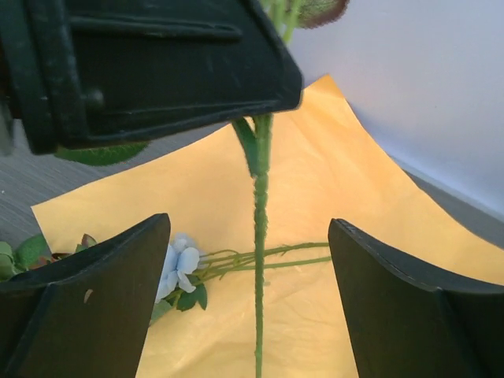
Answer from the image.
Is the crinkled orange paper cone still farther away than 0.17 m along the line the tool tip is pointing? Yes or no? Yes.
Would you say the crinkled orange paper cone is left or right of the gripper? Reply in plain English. Looks like right.
